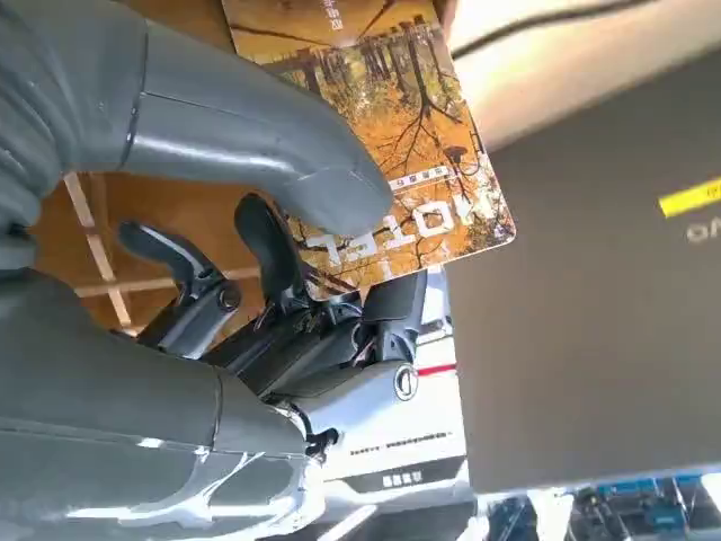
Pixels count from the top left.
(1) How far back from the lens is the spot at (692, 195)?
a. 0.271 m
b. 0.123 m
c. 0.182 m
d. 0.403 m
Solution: a. 0.271 m
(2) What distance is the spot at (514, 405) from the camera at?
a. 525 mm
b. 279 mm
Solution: b. 279 mm
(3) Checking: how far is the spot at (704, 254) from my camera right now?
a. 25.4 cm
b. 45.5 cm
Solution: a. 25.4 cm
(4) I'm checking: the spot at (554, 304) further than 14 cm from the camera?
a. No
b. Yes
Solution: b. Yes
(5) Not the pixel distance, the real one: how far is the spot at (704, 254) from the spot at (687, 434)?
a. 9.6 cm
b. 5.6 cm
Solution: a. 9.6 cm
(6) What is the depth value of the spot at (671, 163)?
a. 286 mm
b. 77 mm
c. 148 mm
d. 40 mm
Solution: a. 286 mm
